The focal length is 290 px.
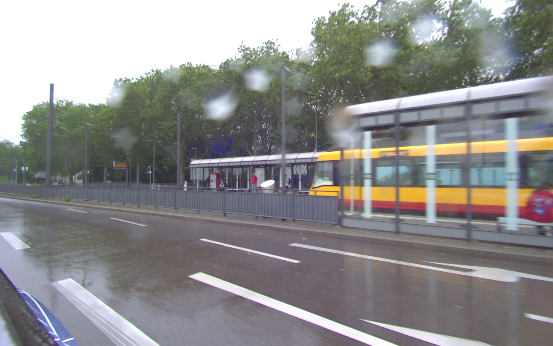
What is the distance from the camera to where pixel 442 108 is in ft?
19.9

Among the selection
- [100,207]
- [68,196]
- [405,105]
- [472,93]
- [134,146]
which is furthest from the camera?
[134,146]

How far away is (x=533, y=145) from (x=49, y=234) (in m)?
15.7

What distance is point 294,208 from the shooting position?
8.24 m

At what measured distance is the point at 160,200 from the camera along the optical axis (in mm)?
12222

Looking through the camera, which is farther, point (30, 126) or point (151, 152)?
point (30, 126)

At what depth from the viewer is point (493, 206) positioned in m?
10.8

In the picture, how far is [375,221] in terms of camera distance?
827 centimetres

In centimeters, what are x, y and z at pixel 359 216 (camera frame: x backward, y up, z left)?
(-825, -125, -250)

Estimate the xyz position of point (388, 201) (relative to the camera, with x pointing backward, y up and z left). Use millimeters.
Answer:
(-12995, -1306, -5273)

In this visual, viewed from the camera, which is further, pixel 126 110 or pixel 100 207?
pixel 126 110

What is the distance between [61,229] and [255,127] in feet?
120

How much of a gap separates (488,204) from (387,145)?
14.6 feet

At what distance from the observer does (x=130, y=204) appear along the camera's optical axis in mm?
13707

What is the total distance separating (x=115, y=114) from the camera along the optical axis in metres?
41.1

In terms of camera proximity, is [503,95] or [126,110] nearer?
[503,95]

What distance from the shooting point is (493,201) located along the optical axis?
10.8m

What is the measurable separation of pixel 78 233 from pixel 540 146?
15.2 metres

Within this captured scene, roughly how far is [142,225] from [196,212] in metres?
3.69

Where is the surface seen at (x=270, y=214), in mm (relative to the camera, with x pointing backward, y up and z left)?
(-8743, -1257, 70)

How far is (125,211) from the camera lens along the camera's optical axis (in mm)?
12752

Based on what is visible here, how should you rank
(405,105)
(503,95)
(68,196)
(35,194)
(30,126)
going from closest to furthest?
1. (503,95)
2. (405,105)
3. (68,196)
4. (35,194)
5. (30,126)

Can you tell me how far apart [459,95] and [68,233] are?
33.7 ft
